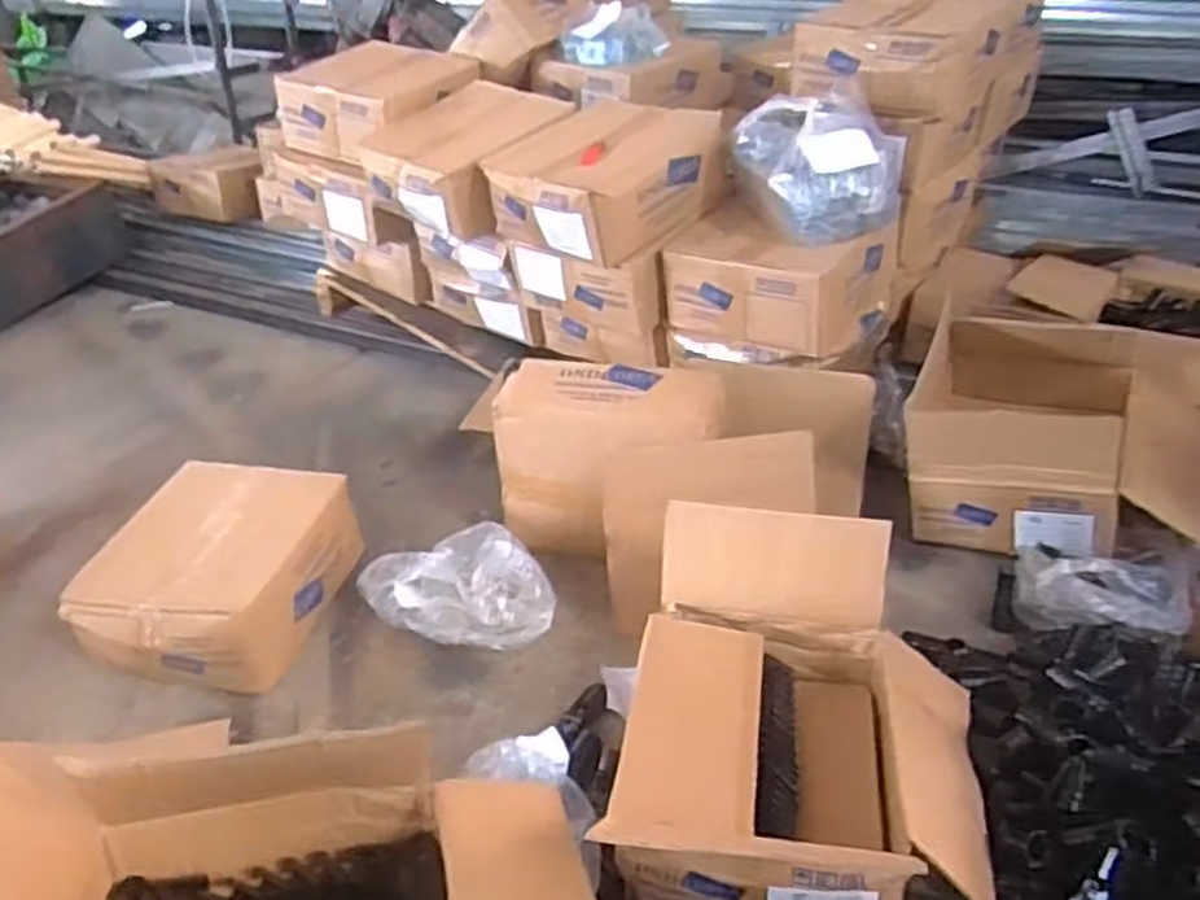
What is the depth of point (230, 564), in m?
1.224
